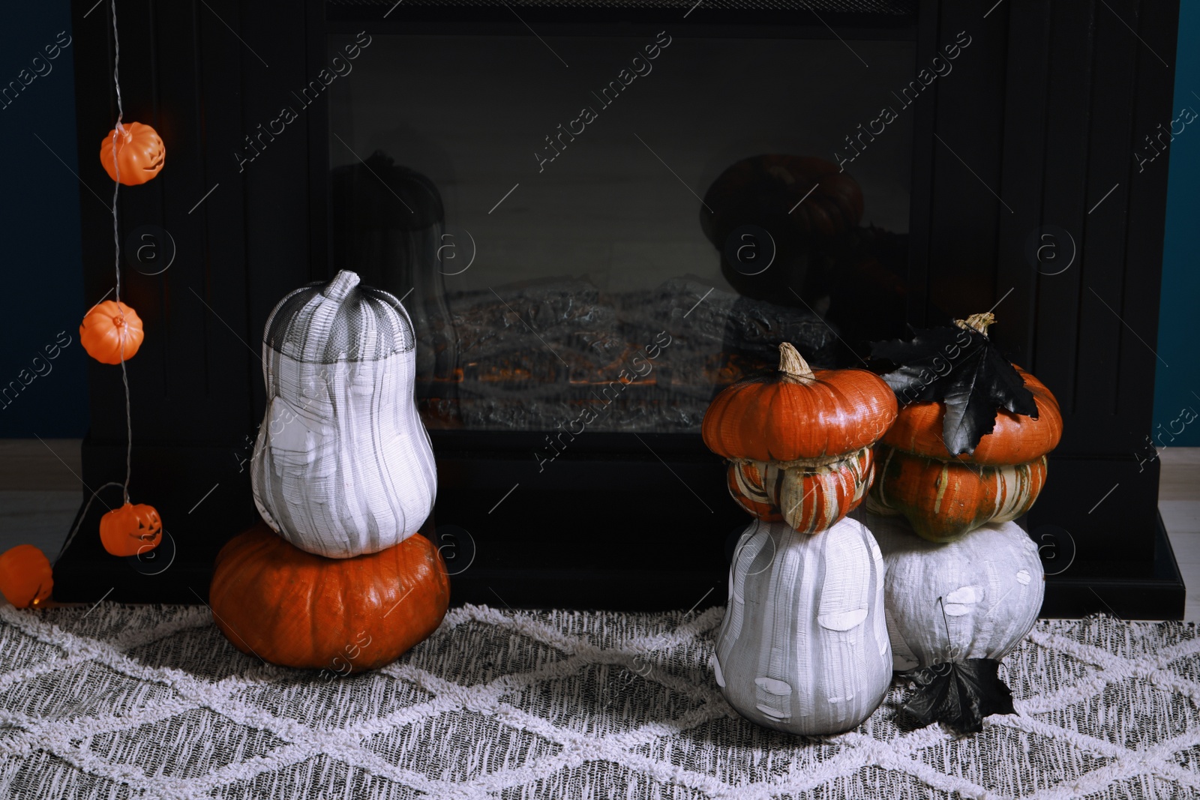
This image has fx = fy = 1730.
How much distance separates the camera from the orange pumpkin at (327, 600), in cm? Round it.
171 cm
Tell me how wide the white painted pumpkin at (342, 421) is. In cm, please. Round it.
16 cm
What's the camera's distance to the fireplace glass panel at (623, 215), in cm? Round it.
191 cm
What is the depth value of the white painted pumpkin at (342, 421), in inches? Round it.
66 in
